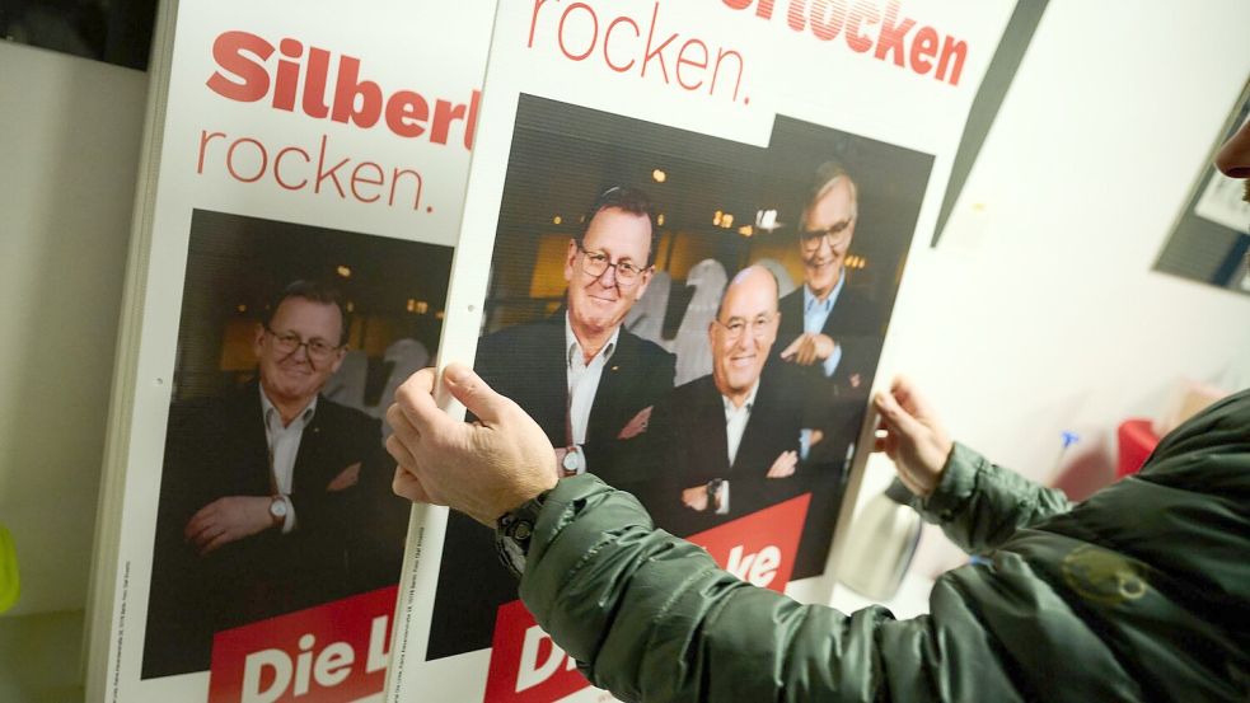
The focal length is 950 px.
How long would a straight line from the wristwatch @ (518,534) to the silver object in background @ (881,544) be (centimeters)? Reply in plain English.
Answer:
Straight-line distance, the wristwatch @ (518,534) to the silver object in background @ (881,544): 88.0 cm.
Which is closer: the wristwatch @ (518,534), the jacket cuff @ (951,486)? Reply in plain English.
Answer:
For the wristwatch @ (518,534) versus the jacket cuff @ (951,486), closer to the camera is the wristwatch.
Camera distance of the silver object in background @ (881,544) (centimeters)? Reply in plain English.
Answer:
Along the camera's viewing axis, the silver object in background @ (881,544) is 146.5 cm out.
